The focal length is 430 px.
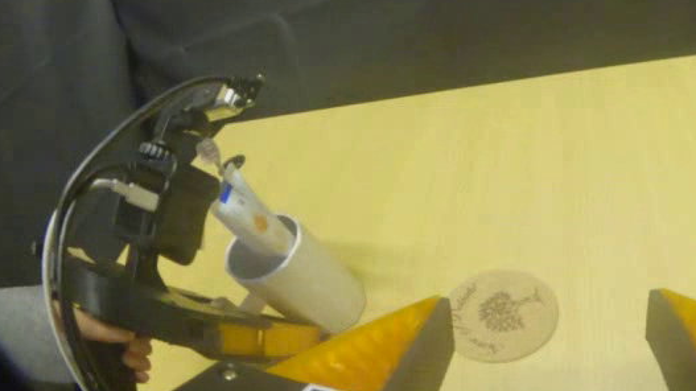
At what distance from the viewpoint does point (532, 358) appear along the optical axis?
0.255 metres

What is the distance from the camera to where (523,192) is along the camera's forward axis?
370 millimetres

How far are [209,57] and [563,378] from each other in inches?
34.25

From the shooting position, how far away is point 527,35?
0.526m

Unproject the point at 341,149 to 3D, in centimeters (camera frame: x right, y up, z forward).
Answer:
(-0.9, 6.8, 57.5)

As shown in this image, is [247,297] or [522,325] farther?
[247,297]

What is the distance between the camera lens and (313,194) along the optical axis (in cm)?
52.1

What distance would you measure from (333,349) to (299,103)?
74.5 centimetres

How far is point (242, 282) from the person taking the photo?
0.315m

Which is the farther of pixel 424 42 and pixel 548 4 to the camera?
pixel 424 42

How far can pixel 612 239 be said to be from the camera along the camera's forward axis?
284 millimetres

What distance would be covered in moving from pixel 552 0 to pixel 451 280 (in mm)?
445

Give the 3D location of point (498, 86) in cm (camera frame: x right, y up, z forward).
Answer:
(20.2, 16.8, 53.0)

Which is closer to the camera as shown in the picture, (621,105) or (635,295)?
(635,295)

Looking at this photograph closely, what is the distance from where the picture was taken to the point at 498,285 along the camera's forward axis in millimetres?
311

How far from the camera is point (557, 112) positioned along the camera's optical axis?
16.94 inches

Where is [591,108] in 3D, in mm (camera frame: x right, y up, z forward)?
(272, 108, 409)

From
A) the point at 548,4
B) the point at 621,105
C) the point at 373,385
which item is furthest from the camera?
the point at 548,4

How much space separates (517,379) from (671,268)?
0.479 feet

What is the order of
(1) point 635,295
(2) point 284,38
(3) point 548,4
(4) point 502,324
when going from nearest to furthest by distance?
(1) point 635,295, (4) point 502,324, (3) point 548,4, (2) point 284,38

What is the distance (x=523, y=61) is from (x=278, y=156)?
0.409 m

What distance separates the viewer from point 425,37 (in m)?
0.614

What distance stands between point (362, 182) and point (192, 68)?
607mm
